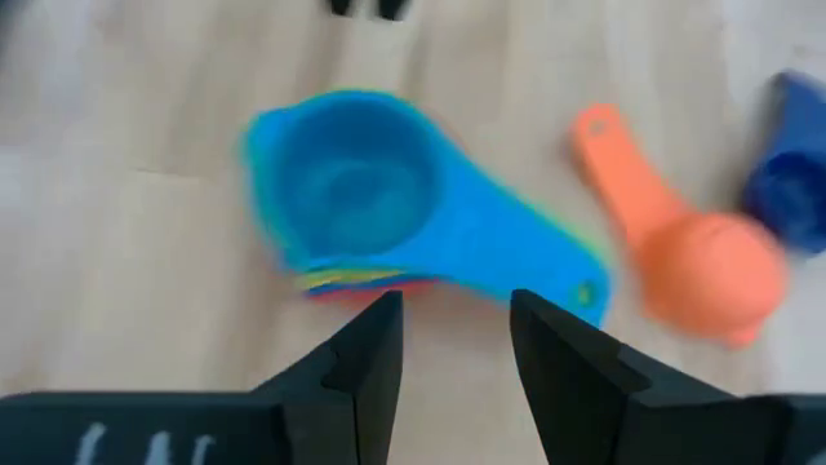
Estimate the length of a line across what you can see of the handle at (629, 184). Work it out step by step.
Physical size ~ 7.5 cm
Endpoints: (580, 114), (660, 228)
Size in the image = sqrt((660 - 580)**2 + (228 - 114)**2) = 139 px
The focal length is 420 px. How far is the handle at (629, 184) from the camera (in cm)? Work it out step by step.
Distance = focal length * physical size / size in the image = 420 * 7.5 / 139 = 22.7 cm
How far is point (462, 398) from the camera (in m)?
0.184
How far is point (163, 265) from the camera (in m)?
0.194
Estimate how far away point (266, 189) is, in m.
0.142
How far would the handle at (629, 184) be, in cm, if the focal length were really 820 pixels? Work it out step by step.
Distance = focal length * physical size / size in the image = 820 * 7.5 / 139 = 44.2 cm
